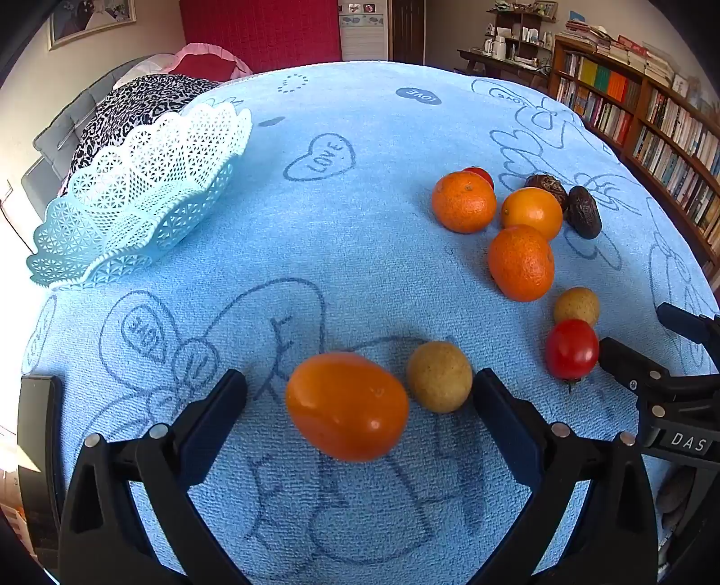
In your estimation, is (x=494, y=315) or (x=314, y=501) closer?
(x=314, y=501)

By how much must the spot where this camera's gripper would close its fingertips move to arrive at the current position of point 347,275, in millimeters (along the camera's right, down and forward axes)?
(-5, -45, 12)

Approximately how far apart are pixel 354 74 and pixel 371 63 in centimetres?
6.7

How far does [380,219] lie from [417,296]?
5.9cm

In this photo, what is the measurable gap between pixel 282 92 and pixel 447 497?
0.488 m

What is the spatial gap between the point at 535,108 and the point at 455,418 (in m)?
0.544

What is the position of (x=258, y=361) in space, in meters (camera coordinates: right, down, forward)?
(-0.044, 0.029, 0.115)

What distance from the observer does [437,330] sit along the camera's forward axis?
0.405 ft

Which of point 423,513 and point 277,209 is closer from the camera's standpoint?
point 423,513

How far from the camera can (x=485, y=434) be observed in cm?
9.2

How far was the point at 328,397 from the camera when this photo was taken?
0.248ft

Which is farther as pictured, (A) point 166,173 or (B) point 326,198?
(A) point 166,173

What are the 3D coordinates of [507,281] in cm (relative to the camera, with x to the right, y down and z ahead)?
(7.2, -0.7, 11.8)

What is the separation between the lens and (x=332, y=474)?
0.086 m

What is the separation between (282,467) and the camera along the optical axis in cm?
8.7

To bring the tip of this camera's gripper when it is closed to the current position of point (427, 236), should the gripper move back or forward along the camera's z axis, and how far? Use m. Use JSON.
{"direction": "forward", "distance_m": 0.026}

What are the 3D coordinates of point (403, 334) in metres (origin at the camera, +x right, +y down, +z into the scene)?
(0.021, 0.018, 0.123)

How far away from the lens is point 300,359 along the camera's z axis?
0.380 ft

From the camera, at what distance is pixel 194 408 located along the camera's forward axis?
0.247ft

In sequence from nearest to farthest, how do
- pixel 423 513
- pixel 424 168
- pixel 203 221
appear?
pixel 423 513 → pixel 203 221 → pixel 424 168

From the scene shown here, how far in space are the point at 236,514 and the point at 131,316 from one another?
0.128 m

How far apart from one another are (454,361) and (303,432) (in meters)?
0.059

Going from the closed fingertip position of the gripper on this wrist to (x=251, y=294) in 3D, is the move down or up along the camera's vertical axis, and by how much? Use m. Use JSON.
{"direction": "up", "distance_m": 0.035}

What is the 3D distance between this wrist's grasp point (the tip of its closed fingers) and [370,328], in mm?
21

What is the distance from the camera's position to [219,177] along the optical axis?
0.126 metres

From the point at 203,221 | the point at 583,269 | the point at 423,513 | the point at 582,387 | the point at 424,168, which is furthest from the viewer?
the point at 424,168

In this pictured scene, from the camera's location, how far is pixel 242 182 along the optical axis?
0.653ft
